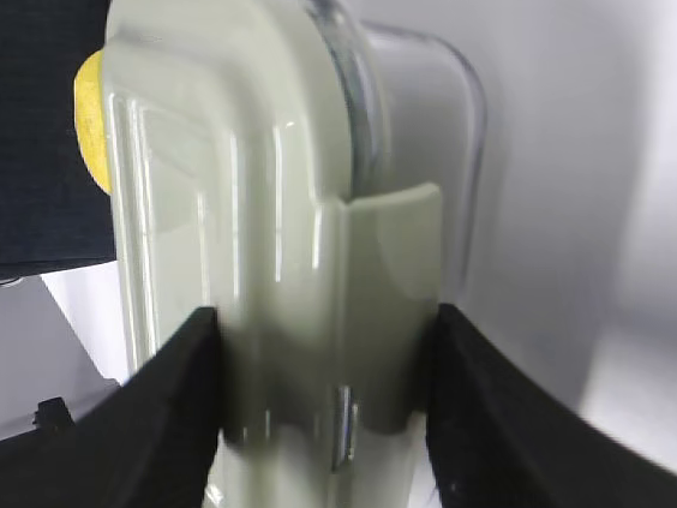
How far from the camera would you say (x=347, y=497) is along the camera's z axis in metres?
0.109

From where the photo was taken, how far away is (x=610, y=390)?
0.414 feet

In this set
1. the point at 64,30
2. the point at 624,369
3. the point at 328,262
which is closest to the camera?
the point at 328,262

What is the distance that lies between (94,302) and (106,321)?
0.035 metres

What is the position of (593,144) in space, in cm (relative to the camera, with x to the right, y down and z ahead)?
(5.0, -2.1, 11.6)

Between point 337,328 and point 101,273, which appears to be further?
point 101,273

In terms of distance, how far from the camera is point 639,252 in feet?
0.374

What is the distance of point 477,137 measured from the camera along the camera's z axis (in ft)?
0.454

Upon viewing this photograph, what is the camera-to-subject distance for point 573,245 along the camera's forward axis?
0.410ft

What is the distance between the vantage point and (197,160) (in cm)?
11.3

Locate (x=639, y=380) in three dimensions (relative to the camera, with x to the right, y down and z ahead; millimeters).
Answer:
(60, 25, 120)

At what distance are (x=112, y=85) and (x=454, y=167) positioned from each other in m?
0.084

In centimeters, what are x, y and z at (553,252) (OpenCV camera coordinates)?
(4.7, 0.0, 12.9)

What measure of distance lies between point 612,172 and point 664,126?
13 millimetres

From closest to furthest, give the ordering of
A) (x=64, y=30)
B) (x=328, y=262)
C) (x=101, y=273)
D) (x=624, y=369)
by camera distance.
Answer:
(x=328, y=262)
(x=624, y=369)
(x=64, y=30)
(x=101, y=273)

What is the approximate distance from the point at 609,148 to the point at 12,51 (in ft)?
0.988

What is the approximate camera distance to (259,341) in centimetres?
10.4

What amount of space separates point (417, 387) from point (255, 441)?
0.032m

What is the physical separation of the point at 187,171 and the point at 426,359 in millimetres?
60

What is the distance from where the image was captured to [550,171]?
0.411 feet

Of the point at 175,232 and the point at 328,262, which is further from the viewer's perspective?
the point at 175,232

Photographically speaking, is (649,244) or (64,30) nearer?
(649,244)

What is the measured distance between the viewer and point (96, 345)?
1.772ft
